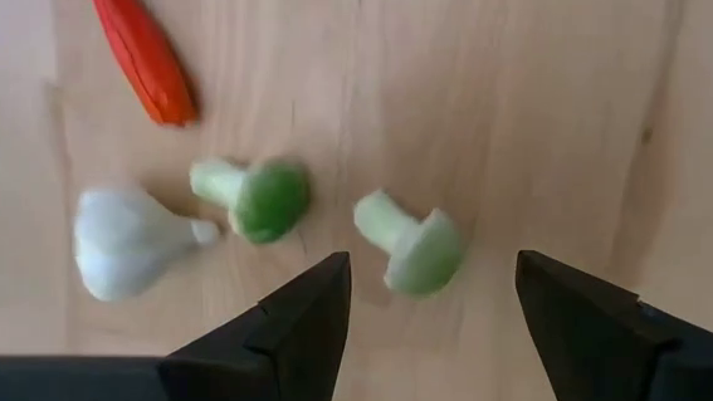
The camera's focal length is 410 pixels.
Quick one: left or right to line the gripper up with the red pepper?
Left.

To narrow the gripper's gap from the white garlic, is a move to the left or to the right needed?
Left.

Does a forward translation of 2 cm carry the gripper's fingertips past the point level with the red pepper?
No.

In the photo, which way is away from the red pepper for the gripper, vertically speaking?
Down.

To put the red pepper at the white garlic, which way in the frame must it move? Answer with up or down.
Down.

